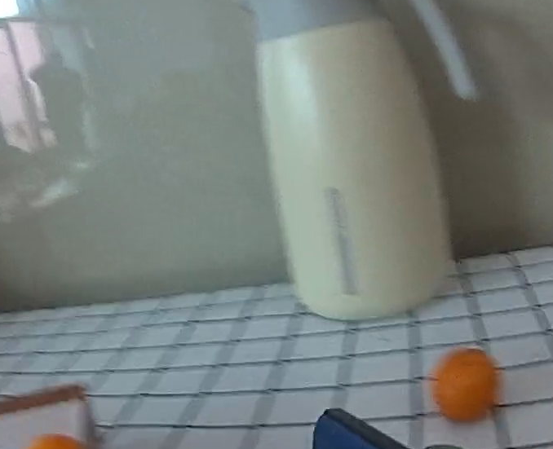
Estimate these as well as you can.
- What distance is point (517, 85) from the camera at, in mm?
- 518mm
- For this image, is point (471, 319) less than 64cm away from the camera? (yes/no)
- yes
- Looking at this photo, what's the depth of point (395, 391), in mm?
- 352mm
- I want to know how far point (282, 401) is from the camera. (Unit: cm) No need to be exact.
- 37cm
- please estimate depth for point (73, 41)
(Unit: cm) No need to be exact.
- 59cm
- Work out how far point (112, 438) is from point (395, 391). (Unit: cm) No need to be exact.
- 18cm
